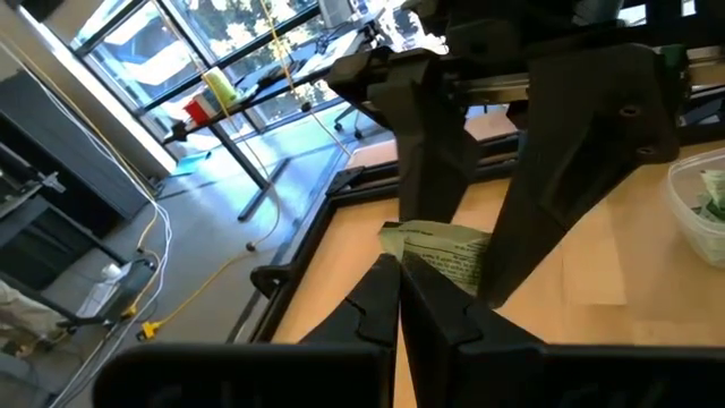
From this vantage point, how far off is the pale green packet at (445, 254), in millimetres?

118 millimetres.

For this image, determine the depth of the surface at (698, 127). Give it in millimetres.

355 millimetres.

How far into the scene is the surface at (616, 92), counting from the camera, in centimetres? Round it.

10 centimetres.

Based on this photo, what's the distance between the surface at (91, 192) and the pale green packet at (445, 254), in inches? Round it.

180 inches.

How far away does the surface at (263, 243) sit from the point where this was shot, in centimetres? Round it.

236 centimetres.

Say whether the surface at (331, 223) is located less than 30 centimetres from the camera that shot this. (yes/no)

No.

